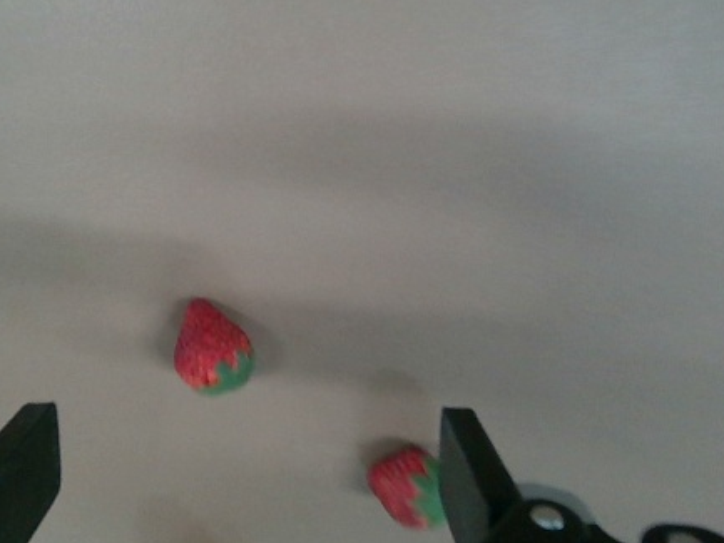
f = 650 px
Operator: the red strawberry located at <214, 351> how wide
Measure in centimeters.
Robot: 3.2
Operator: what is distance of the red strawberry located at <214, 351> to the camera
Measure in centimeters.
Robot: 25.3
